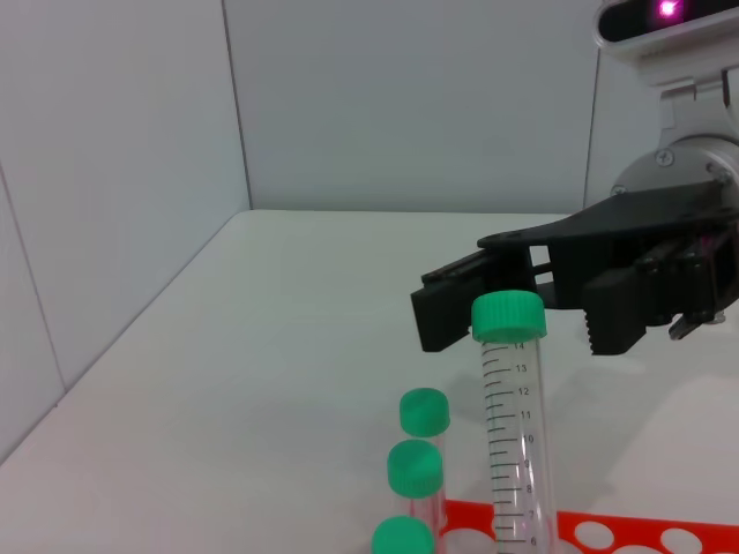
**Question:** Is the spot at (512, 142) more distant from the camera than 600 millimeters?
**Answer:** Yes

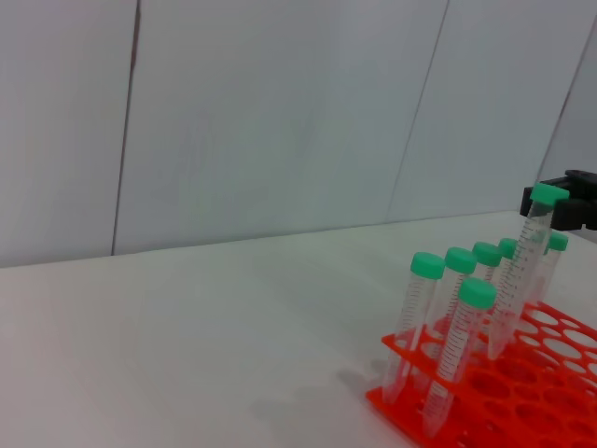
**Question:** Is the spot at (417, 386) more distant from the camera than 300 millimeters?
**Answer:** Yes

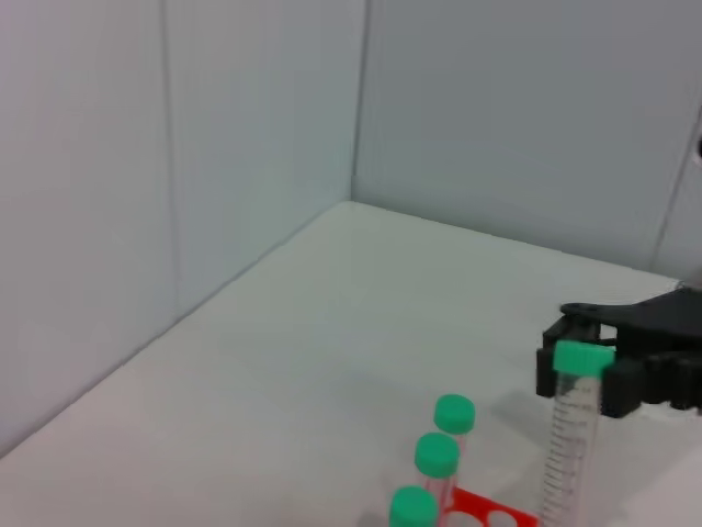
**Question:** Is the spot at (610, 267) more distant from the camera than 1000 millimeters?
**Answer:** No

